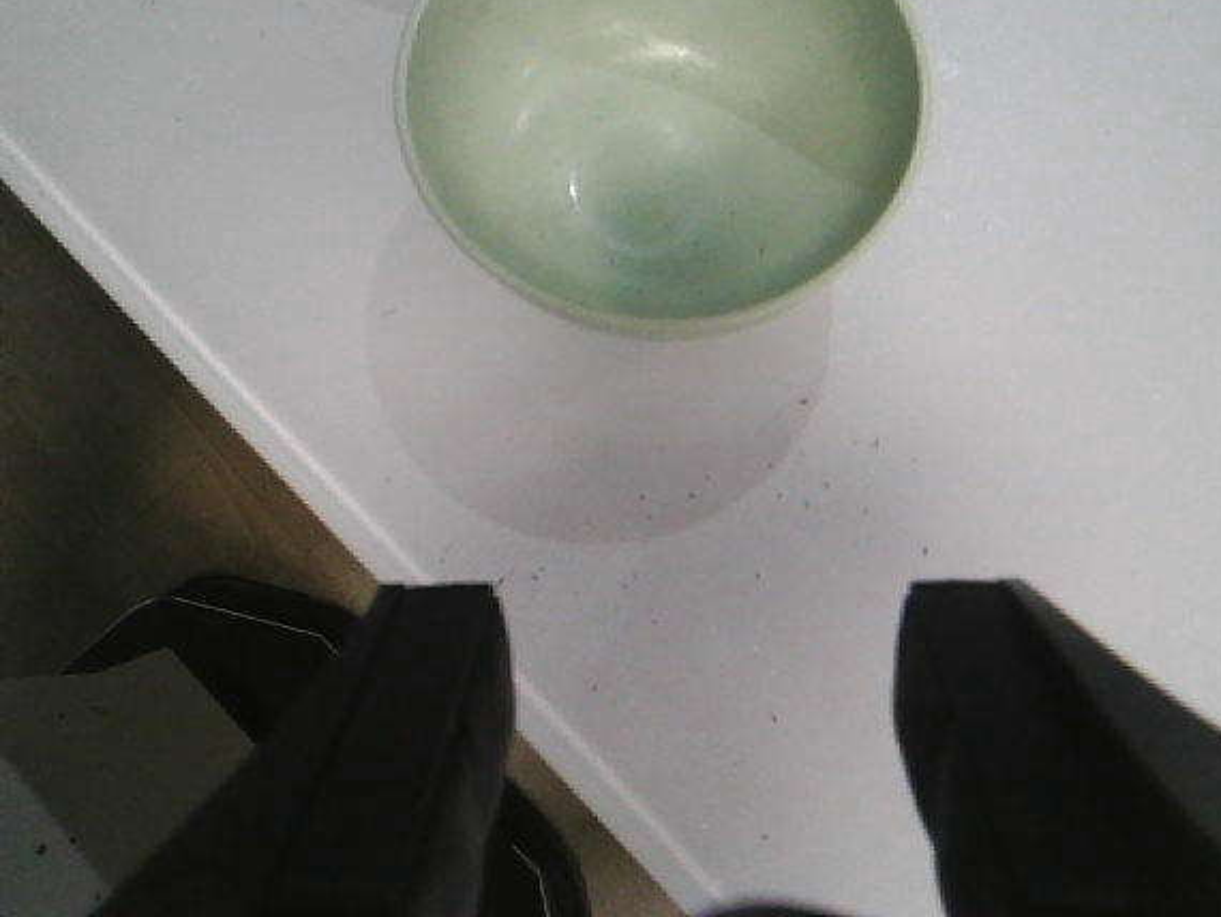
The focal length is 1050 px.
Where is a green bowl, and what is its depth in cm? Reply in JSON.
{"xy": [658, 93], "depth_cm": 31.1}
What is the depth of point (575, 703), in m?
0.28
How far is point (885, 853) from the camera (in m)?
0.27
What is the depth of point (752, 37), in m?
0.30
